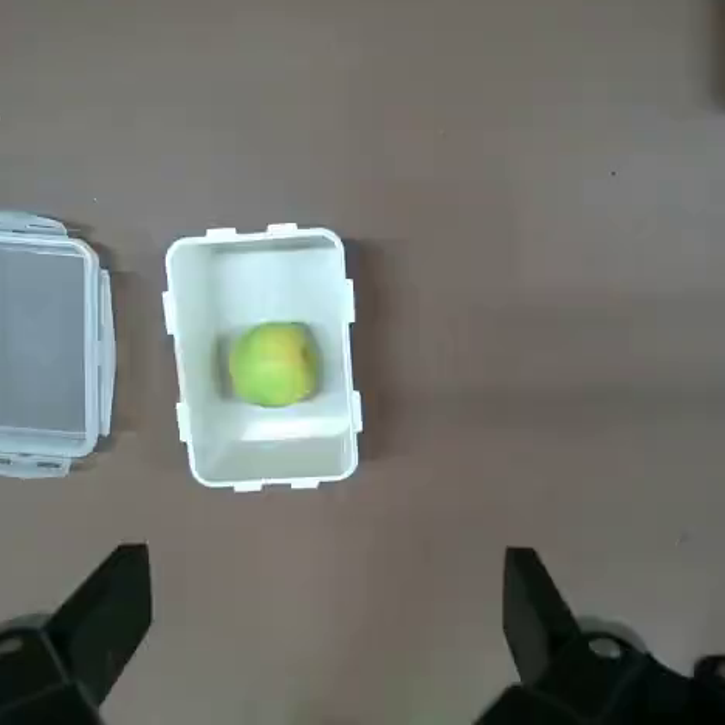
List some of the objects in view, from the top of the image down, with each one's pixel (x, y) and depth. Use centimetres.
- white plastic container: [222, 282], 60.6 cm
- green apple: [271, 364], 55.8 cm

